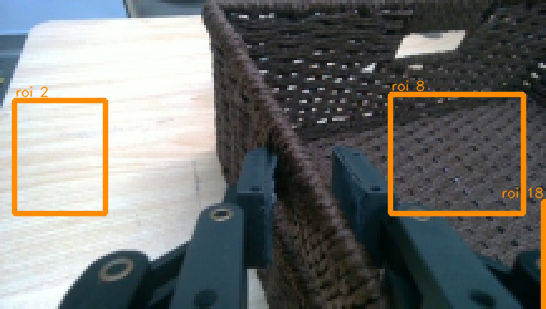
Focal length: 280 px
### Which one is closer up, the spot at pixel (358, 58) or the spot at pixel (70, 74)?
the spot at pixel (358, 58)

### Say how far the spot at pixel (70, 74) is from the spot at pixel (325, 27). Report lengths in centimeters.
26.3 centimetres

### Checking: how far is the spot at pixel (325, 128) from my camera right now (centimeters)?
24.9 centimetres

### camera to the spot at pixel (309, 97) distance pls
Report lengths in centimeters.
22.7 centimetres

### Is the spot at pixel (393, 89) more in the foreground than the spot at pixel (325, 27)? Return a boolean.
false

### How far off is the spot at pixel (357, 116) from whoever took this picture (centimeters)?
25.5 centimetres

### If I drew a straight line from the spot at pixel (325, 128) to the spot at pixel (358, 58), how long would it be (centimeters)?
6.3 centimetres

